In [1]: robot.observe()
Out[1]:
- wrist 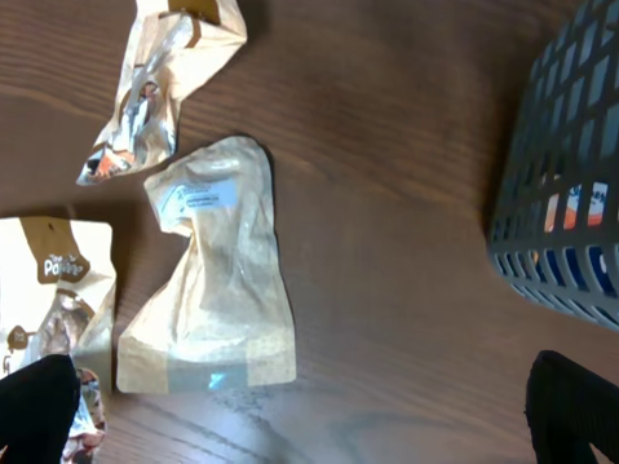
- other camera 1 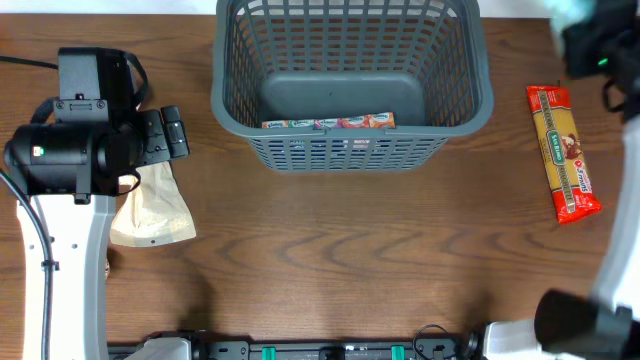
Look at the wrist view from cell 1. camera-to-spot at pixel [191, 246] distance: 33 centimetres
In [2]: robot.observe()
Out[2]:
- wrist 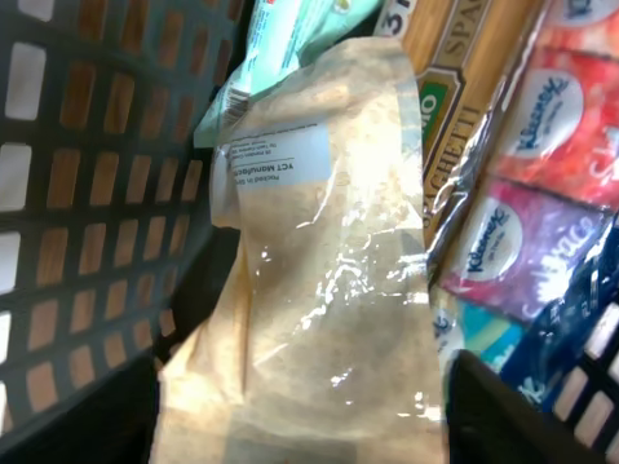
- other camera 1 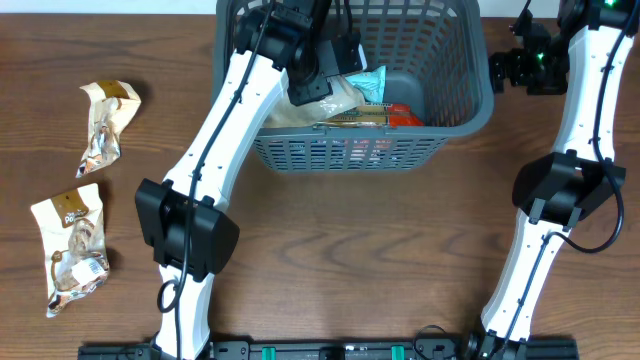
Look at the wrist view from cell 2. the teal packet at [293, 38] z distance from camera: 24 centimetres
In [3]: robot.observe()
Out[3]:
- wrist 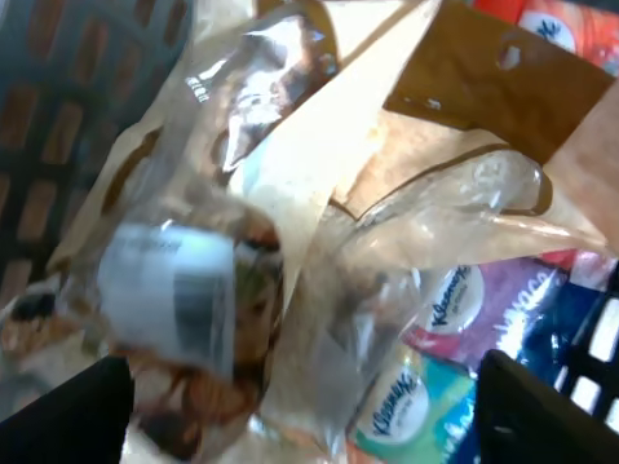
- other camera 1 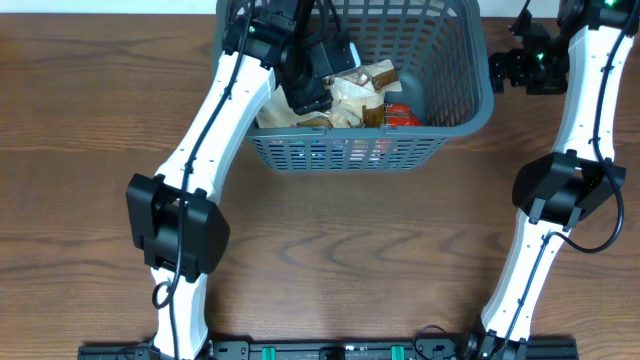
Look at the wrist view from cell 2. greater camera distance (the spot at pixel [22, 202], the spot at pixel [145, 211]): the spot at pixel [145, 211]
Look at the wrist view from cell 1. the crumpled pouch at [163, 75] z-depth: 36 centimetres
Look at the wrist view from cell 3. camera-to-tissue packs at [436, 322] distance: 18 centimetres
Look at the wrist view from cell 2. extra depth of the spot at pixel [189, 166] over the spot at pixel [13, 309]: 8 centimetres
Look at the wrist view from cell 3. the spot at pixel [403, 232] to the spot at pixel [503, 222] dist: 4 centimetres
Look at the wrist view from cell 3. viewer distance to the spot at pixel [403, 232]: 15 centimetres
